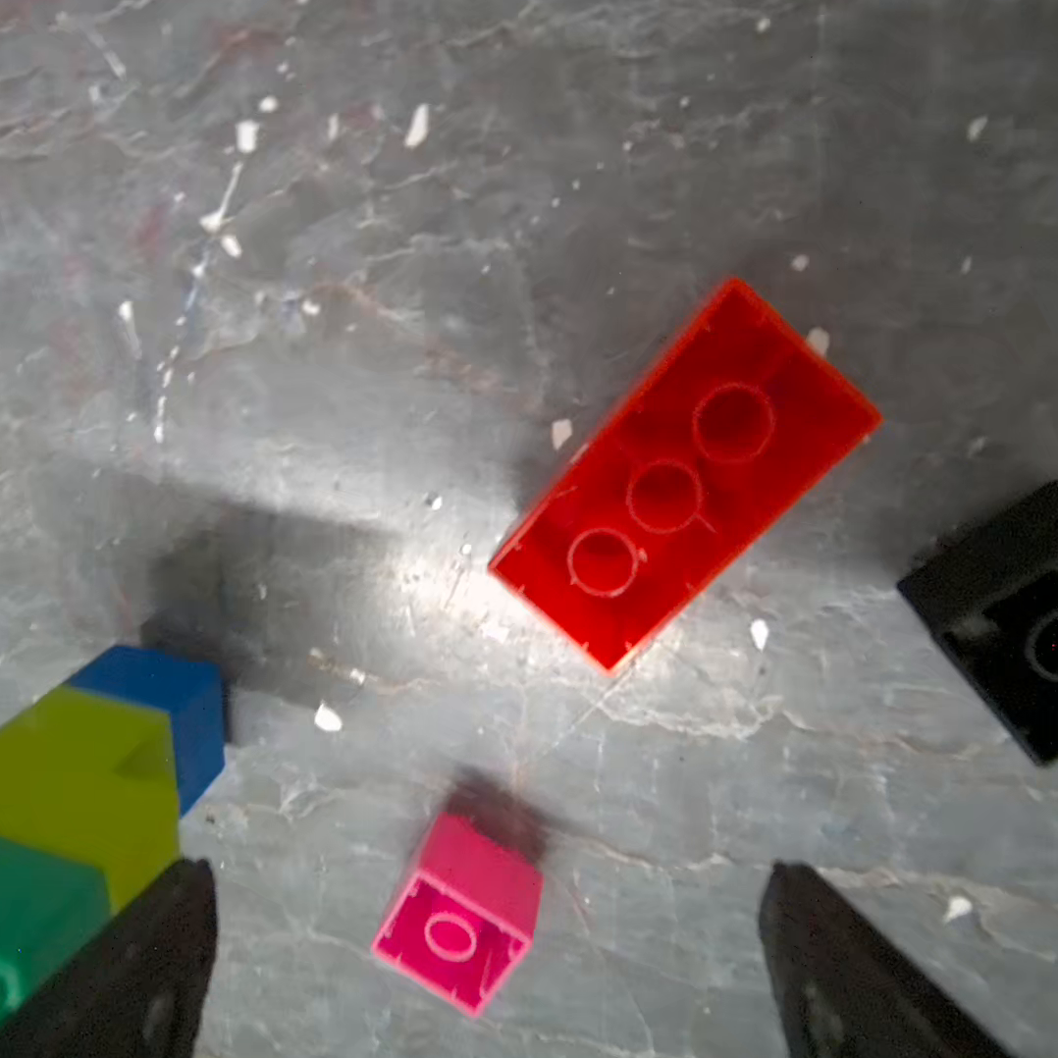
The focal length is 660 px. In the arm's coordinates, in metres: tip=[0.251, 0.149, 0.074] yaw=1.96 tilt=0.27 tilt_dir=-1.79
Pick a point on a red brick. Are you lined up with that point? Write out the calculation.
Red brick: at (684, 475)
Spot straight below the gripper: (568, 655)
Gap right in the image ~ 0.022 m
Gap up in the image ~ 0.048 m
Image right, in the arm's axes = (cos(yaw), sin(yaw)) = (cos(1.96), sin(1.96)) = (-0.379, 0.925)
Image up, in the arm's axes = (-sin(yaw), cos(yaw)) = (-0.925, -0.379)
Move = gap right * image right + gap up * image up = 0.022 * (-0.379, 0.925) + 0.048 * (-0.925, -0.379) = (-0.053, 0.002) m
Target = tip + move = (0.251, 0.149) + (-0.053, 0.002) = (0.198, 0.151) m
Distance to move = sqrt((-0.053)**2 + 0.002**2) = 0.053 m
Lined up (within 0.02 m)? 0.053 >= 0.02, so no
